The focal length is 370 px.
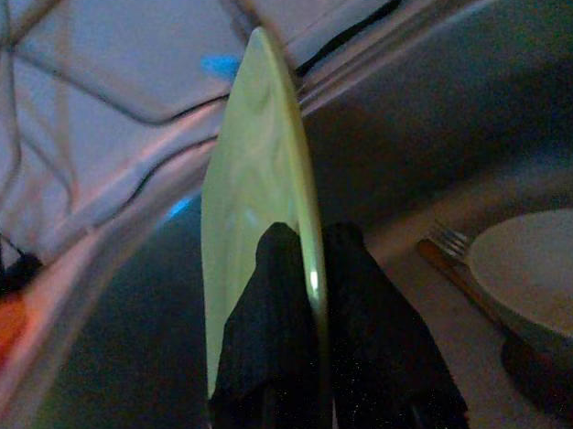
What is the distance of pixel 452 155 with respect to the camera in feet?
1.123

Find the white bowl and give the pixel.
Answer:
(531, 267)

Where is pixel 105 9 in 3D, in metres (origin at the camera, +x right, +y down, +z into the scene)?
(-0.172, -0.195, 0.345)

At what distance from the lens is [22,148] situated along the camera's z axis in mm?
403

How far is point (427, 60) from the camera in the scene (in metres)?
0.299

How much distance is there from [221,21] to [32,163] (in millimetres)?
266

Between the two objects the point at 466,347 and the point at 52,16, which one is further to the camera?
the point at 52,16

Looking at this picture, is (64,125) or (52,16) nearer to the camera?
(52,16)

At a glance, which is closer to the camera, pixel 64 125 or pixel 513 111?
pixel 513 111

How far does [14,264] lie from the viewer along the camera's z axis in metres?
0.447

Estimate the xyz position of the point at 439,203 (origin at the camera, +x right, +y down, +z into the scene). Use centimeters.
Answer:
(15.2, -1.1, 36.5)

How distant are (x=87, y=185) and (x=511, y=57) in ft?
1.497

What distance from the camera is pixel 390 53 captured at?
11.95 inches

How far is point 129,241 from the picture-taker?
0.358 m

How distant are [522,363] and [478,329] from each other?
3.8 cm

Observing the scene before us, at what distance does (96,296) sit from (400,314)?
316 mm

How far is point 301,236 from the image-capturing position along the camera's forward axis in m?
0.077

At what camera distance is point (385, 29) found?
33.8 cm
